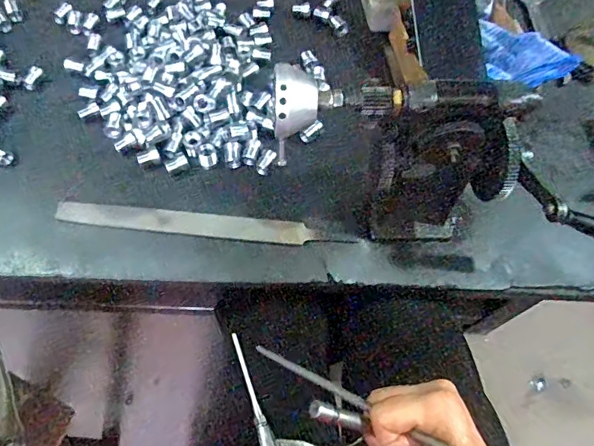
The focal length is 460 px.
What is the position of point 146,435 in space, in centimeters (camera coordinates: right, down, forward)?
(-29.9, 41.9, 91.8)

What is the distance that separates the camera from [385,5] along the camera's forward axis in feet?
1.885

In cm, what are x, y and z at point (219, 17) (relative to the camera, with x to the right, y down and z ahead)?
(-10.2, -26.8, 58.4)

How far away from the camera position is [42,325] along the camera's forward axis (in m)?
0.888

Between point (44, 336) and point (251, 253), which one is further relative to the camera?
point (44, 336)

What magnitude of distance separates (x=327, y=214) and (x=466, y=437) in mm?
239

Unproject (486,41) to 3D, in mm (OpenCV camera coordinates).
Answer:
(229, -221, 565)

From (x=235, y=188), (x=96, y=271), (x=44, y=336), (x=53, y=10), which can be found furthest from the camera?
(x=44, y=336)

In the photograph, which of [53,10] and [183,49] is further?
[53,10]

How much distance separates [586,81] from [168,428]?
918mm

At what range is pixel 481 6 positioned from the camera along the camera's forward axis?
56.2 centimetres

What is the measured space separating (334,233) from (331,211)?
2.3 centimetres

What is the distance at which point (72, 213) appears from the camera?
1.523ft

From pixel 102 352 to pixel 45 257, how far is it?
0.555 m

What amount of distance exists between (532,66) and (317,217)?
0.304m

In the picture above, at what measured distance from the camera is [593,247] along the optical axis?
50.9cm

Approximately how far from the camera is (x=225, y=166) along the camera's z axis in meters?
0.494

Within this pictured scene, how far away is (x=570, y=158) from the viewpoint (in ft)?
1.809

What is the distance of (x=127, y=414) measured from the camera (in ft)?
3.025

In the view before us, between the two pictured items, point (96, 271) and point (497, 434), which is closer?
point (96, 271)

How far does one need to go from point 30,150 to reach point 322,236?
330 mm

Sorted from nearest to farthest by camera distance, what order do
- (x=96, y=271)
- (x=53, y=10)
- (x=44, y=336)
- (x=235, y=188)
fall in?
1. (x=96, y=271)
2. (x=235, y=188)
3. (x=53, y=10)
4. (x=44, y=336)

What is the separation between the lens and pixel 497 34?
0.561m
